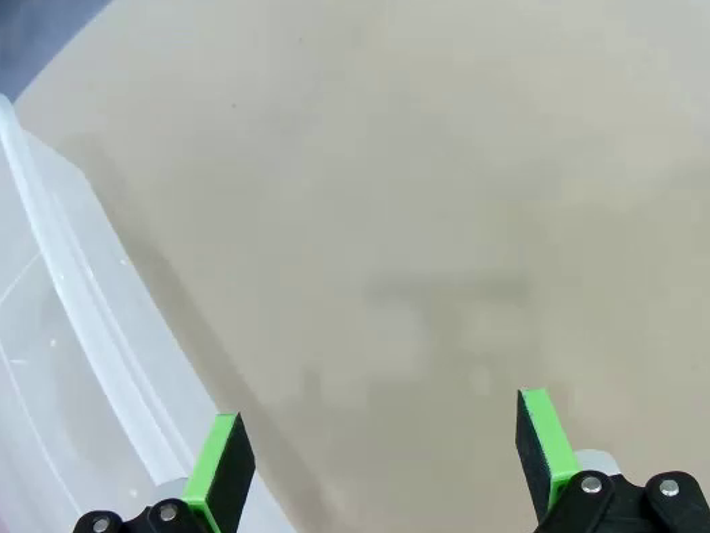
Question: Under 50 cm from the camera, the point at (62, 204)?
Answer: yes

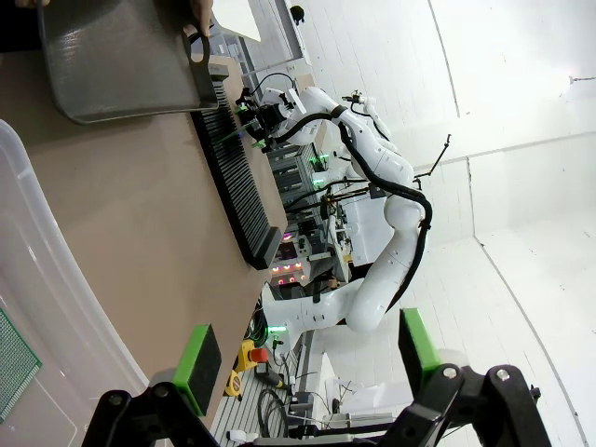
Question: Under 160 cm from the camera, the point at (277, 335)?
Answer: yes

